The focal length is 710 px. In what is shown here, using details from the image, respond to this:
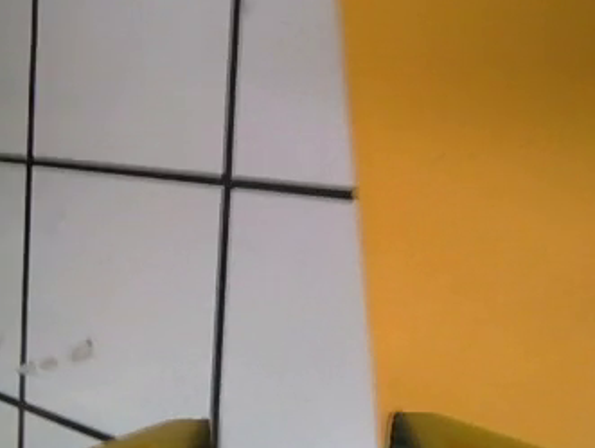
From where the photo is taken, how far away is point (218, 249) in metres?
0.233

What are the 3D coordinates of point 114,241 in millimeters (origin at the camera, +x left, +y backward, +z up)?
(67, -259, -6)

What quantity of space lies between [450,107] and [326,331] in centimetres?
7.5

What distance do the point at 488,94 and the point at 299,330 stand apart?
0.294ft

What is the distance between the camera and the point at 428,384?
19.8 cm

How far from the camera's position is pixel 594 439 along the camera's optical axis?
0.176 m

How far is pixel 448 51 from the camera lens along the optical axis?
0.616ft

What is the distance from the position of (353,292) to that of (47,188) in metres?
0.137

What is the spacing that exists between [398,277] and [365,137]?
41mm

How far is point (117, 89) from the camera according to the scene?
0.253 meters

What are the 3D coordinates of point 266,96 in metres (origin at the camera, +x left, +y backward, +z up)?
(0.010, -0.219, 0.040)

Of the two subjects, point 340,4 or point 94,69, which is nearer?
point 340,4

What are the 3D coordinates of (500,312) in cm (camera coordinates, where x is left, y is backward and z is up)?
(-5.2, -18.6, -2.3)

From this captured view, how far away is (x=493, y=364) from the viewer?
188 mm

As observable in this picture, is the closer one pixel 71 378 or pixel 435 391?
pixel 435 391

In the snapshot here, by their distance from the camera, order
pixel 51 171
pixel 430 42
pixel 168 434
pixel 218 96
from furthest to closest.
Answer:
1. pixel 51 171
2. pixel 218 96
3. pixel 430 42
4. pixel 168 434

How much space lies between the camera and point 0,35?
0.285 meters

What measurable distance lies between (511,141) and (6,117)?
8.06 inches

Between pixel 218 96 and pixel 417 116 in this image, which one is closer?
pixel 417 116

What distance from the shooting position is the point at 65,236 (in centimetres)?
27.2

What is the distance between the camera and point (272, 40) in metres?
0.217

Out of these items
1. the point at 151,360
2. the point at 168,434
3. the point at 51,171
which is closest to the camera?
the point at 168,434

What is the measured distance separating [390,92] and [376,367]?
78 millimetres
